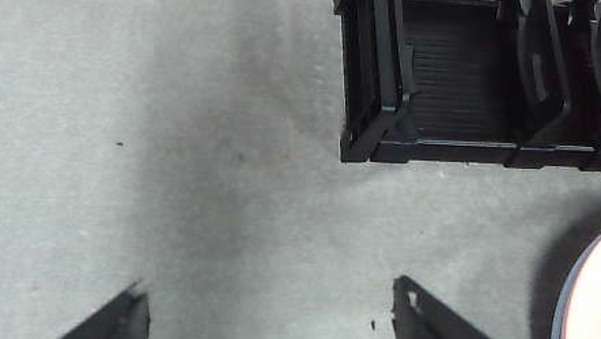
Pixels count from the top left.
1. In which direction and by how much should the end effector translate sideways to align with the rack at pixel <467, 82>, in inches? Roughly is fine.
Right 5 inches.
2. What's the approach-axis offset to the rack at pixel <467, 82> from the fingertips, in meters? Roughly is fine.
Roughly 0.30 meters.
